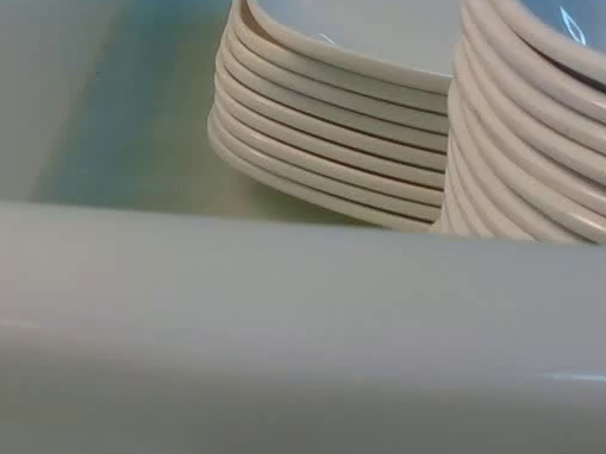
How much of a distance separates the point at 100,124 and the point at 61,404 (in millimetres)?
361

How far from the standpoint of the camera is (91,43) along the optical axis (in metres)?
0.51

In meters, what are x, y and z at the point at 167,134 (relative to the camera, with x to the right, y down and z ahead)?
(-0.059, -0.040, 0.473)

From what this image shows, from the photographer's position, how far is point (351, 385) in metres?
0.12

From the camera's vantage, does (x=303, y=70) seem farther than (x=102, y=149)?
No

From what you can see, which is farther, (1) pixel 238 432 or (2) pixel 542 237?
(2) pixel 542 237

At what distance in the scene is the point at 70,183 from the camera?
1.439 feet

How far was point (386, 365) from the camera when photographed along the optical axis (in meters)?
0.12

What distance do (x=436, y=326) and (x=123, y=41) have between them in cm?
44.3

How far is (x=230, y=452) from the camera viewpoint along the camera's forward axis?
0.428 ft

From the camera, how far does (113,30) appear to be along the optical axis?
55.0 cm

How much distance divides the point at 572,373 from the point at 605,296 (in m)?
0.01

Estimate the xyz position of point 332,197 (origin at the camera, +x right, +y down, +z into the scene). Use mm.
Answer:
(10, -10, 369)

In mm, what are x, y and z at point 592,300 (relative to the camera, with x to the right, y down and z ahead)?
(36, 9, 133)

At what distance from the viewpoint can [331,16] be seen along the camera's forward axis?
1.499 feet

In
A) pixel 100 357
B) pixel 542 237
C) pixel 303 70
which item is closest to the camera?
pixel 100 357

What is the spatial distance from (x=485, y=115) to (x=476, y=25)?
0.066ft

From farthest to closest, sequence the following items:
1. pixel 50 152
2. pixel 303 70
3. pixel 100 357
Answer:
pixel 50 152, pixel 303 70, pixel 100 357

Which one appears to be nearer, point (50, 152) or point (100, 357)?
point (100, 357)

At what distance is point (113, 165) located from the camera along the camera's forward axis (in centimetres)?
45.1

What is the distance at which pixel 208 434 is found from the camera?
12.9 cm

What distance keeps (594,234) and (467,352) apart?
9.3 cm

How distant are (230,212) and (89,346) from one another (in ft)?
0.99
